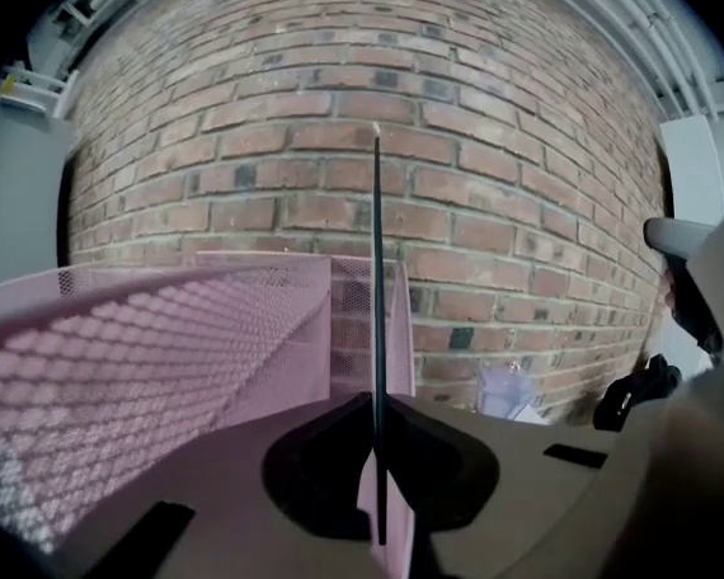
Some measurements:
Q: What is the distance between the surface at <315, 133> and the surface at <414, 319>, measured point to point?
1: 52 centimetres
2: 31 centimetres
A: 2
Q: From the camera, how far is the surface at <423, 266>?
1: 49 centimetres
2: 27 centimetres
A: 2
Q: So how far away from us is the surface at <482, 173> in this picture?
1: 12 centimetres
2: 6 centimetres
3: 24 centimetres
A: 3
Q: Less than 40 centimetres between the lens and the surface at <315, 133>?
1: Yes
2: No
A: 1
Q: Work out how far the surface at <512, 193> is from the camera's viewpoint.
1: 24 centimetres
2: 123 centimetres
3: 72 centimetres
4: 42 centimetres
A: 1
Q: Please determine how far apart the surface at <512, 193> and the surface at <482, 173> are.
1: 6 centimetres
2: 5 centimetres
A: 1
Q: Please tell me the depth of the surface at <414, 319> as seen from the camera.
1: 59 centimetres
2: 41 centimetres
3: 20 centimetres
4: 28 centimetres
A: 4
